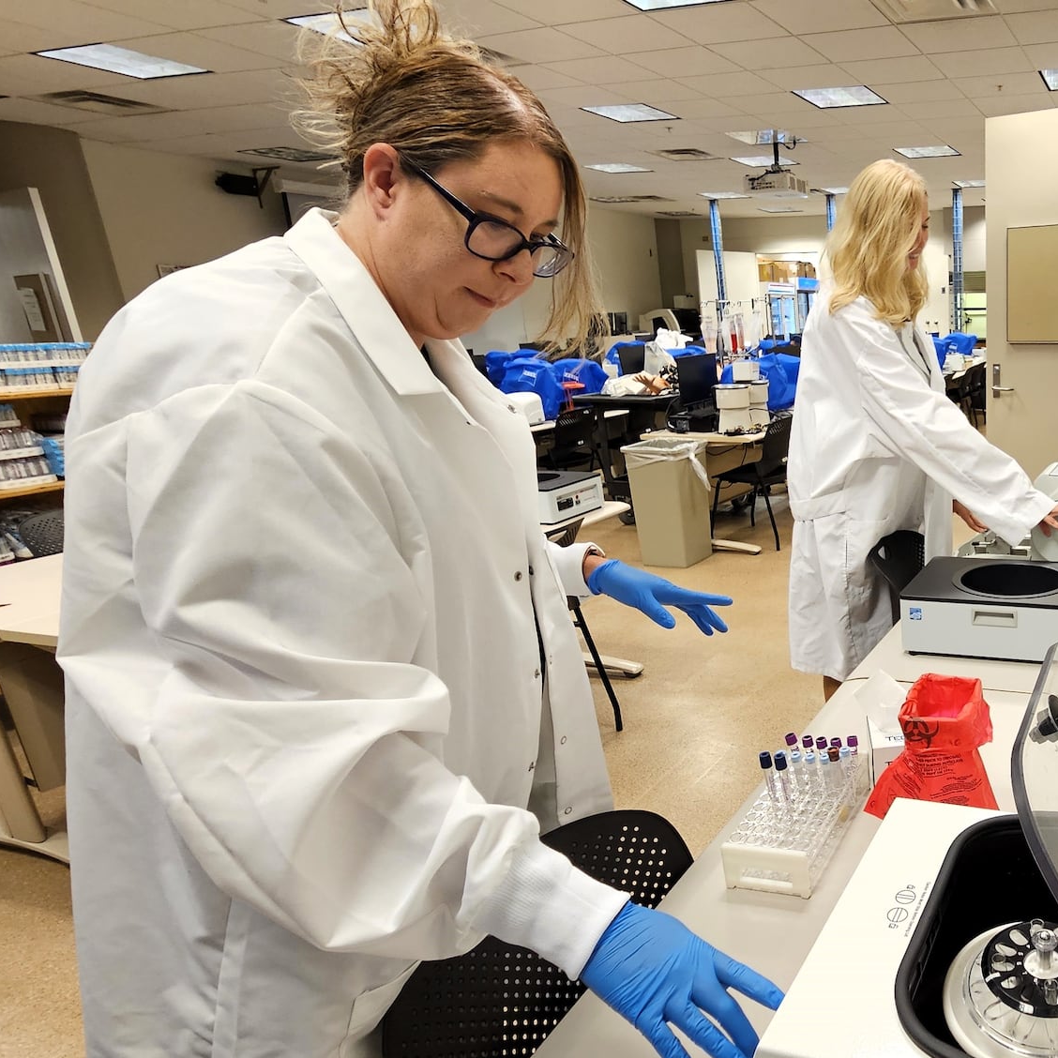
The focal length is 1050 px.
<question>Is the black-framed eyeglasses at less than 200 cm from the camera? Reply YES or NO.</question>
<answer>YES</answer>
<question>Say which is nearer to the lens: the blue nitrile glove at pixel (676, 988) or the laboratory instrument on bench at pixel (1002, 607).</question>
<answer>The blue nitrile glove</answer>
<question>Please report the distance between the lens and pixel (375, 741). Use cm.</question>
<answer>82.0 cm</answer>
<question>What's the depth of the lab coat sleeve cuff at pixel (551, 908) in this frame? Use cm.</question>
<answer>85.3 cm</answer>
